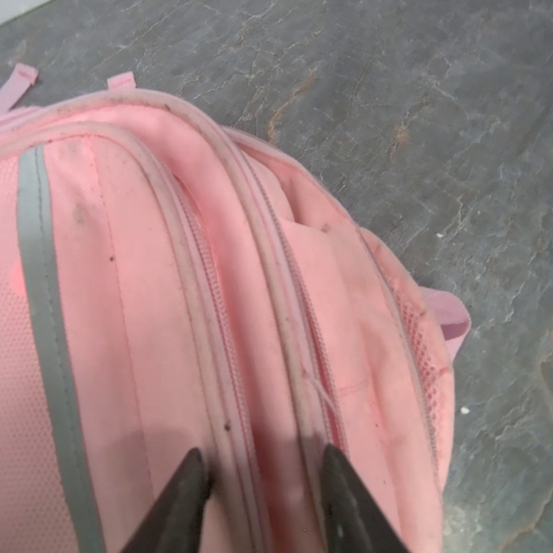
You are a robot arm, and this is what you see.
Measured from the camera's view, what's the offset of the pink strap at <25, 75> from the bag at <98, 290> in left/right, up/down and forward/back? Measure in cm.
left 19.1 cm, then up 19.7 cm, then forward 22.2 cm
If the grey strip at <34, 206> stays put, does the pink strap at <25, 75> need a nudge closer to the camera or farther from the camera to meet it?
closer
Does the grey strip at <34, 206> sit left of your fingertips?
yes
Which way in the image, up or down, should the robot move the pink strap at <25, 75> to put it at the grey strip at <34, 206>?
down
